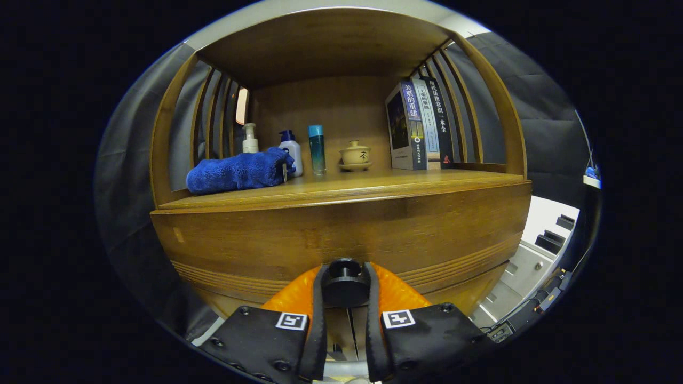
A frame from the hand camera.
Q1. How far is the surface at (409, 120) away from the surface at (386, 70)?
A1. ~27.8 cm

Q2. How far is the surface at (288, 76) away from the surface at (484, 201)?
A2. ~59.2 cm

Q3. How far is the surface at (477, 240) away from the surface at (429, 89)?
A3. ~36.9 cm

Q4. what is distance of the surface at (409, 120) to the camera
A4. Somewhere near 31.5 cm.

